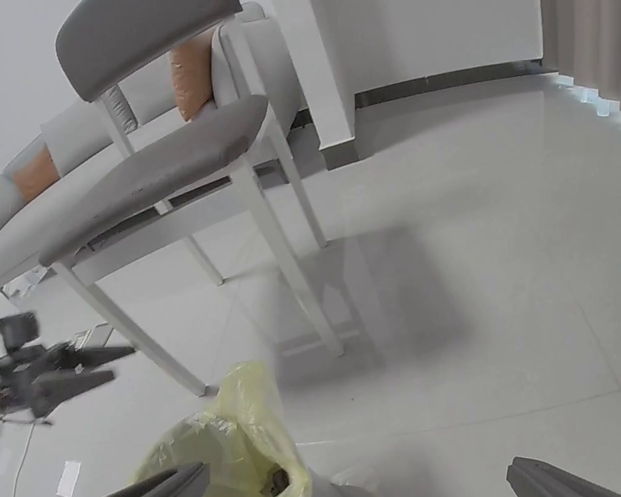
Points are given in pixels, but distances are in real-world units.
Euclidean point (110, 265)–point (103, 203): 10.5 cm.
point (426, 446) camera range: 41.9 cm.
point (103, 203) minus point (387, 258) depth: -37.1 cm.
